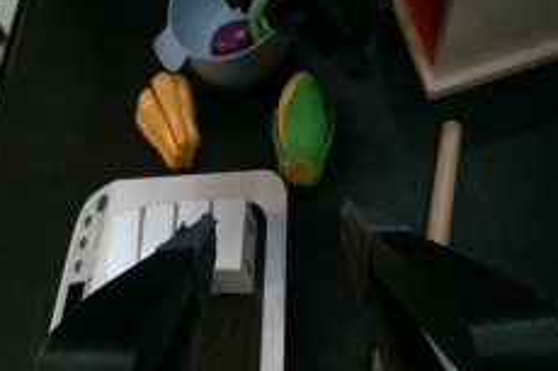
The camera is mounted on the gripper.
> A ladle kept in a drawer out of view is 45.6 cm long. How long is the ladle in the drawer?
The ladle is 45.6 cm long.
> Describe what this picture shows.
A gripper is above a dark surface holding an orange ridged toy, a toy ear of corn, a light blue bowl with things in it, a wooden rod and a white frame with white blocks.
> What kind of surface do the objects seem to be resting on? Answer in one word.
Table
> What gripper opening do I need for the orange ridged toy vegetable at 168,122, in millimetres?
45 mm.
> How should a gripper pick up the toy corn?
Gently, around its middle.
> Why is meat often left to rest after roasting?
Resting helps the meat hold on to its juices when it is cut.
